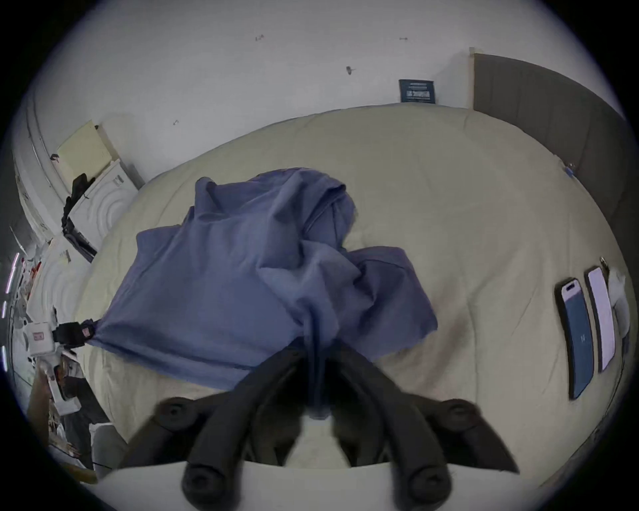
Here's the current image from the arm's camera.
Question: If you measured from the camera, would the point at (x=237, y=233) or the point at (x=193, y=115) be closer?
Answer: The point at (x=237, y=233).

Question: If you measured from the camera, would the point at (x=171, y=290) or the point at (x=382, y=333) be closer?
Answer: The point at (x=382, y=333).

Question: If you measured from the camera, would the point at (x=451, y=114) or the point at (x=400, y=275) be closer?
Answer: The point at (x=400, y=275).

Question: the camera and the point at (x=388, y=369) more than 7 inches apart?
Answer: No.

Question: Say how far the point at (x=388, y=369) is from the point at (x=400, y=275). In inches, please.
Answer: 3.0 inches.

